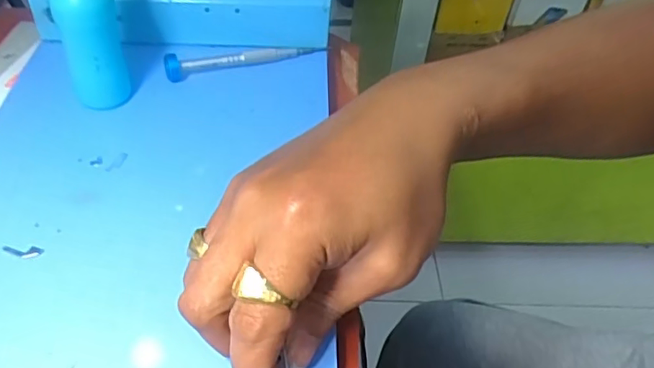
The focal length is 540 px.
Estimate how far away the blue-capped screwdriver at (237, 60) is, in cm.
37.5
